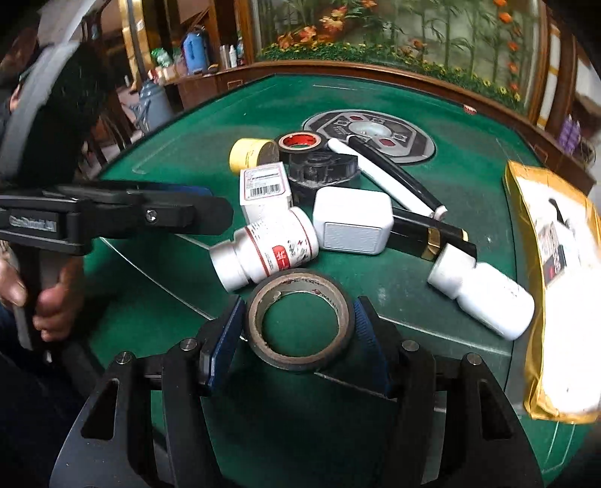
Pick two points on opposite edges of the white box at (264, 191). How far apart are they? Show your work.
Real size ≈ 3.5 cm
Opposite edges: (239, 198), (289, 185)
Size in pixels = √((289 − 239)² + (198 − 185)²) = 52 px
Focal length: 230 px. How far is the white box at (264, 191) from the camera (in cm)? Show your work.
Depth = focal length × real size / size in pixels = 230 × 3.5 / 52 = 15.5 cm
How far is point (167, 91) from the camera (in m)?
1.336
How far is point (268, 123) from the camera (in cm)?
32.1
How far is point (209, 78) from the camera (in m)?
1.173
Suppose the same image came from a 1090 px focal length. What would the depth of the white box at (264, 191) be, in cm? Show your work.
Depth = focal length × real size / size in pixels = 1090 × 3.5 / 52 = 73.4 cm
